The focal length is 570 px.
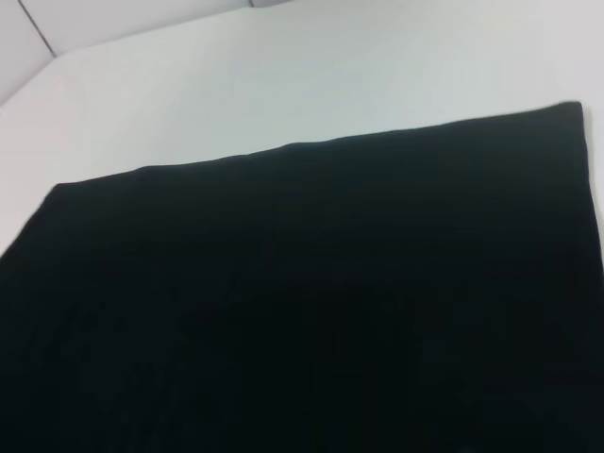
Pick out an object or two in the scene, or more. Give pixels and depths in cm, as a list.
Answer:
- flat black shirt (311, 303): 38.7 cm

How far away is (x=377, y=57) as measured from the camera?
0.628 m

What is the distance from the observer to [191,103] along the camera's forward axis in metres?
0.704

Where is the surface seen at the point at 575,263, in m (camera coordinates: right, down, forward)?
(0.159, 0.021, 0.342)

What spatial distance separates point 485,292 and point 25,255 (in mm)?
436

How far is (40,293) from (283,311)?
0.795 ft

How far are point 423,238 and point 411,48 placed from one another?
29.6 centimetres

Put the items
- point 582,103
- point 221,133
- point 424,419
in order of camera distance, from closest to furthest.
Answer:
point 424,419, point 582,103, point 221,133

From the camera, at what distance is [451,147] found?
463 millimetres

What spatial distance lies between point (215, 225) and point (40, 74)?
2.291 feet

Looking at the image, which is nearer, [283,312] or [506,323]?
[506,323]

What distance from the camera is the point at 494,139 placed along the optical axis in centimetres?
45.4

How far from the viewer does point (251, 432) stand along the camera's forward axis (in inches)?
12.83

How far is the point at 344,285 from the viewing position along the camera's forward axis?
1.279ft

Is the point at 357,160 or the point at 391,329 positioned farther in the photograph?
the point at 357,160

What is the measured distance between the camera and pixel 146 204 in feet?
1.819

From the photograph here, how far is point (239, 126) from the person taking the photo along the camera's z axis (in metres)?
0.617

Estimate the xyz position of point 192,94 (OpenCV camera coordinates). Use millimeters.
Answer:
(-145, -168, 722)
